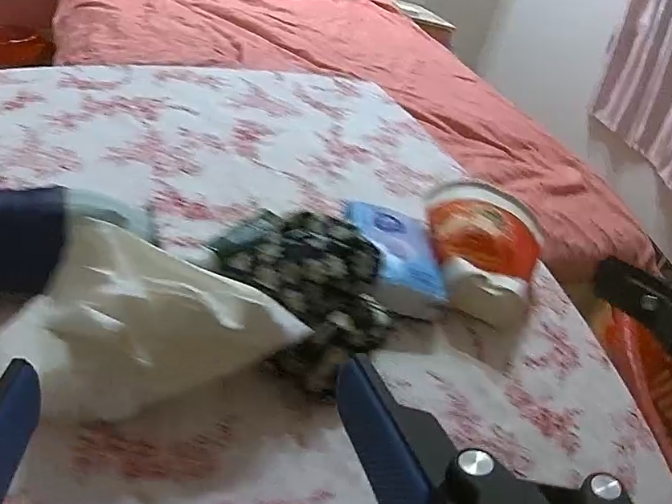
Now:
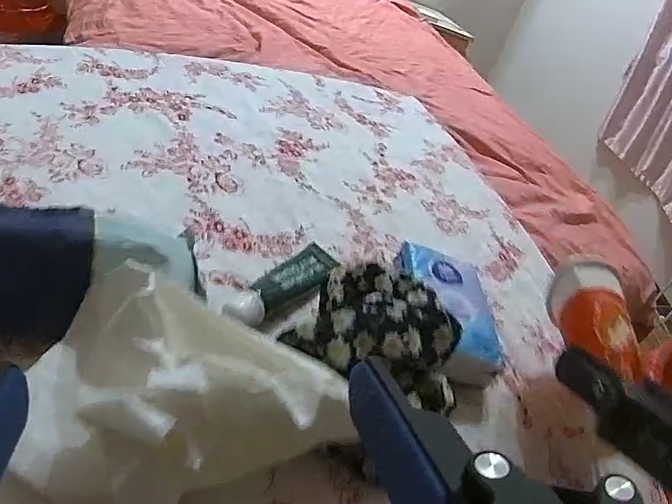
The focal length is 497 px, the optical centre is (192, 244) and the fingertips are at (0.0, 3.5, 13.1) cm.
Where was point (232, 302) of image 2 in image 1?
[188, 256]
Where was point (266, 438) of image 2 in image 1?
[207, 346]
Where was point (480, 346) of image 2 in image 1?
[418, 279]
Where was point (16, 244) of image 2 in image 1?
[4, 218]
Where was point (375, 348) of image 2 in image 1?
[301, 274]
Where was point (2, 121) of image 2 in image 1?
out of view
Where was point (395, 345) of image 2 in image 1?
[318, 270]
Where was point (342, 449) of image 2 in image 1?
[284, 366]
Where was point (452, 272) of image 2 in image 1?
[394, 223]
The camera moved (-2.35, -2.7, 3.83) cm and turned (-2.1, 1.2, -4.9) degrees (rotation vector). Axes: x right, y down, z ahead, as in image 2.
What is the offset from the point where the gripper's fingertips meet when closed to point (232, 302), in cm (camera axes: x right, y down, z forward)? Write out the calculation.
Same point in image 1: (188, 256)
Lens distortion: small
With the camera's turn undone = (188, 256) rotated by (2.1, -1.2, 4.9) degrees = (177, 237)
Shift in y = 237 - 302 = -65 px
Pixels from centre = 237 - 244 = -7 px
Depth = (focal length * move down - pixels from centre * move ahead) / shift = (497 * (-2.7) - (-7) * 3.83) / (-65) = (-1341.9 - (-26.81)) / (-65) = -1315.09 / (-65) = 20.2 cm
Right of the camera = (x - centre x) * depth / focal length = (232 - 192) * 20.2 / 497 = 1.6 cm
Down from the camera = (y - centre y) * depth / focal length = (302 - 244) * 20.2 / 497 = 2.4 cm
Offset = (right, down, depth) - fingertips = (1.6, 2.4, 20.2) - (0.0, 3.5, 13.1) = (1.6, -1.1, 7.1) cm
Between the fingers? no
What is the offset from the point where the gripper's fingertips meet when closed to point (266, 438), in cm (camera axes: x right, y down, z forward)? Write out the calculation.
Same point in image 1: (207, 346)
Lens distortion: too large to triangulate
Depth ~ 13.0 cm
Right of the camera ~ 2.1 cm
Down from the camera ~ 5.4 cm
Offset = (right, down, depth) - fingertips = (2.1, 5.4, 13.0) - (0.0, 3.5, 13.1) = (2.1, 1.9, -0.1) cm
Between the fingers? no
